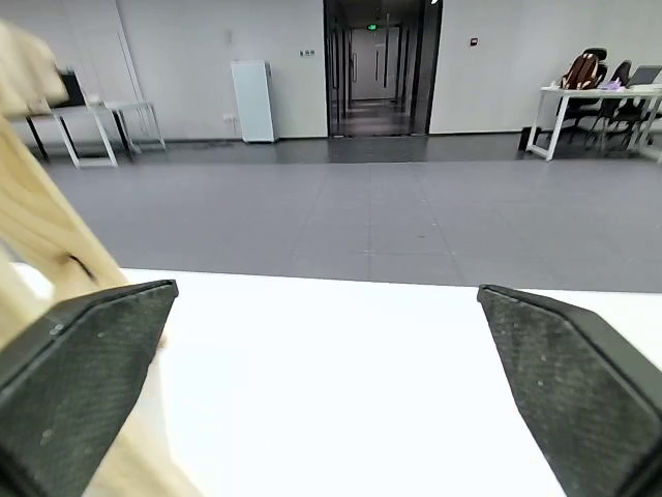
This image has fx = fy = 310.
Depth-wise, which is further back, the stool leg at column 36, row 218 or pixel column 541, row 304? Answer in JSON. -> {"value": "stool leg at column 36, row 218"}
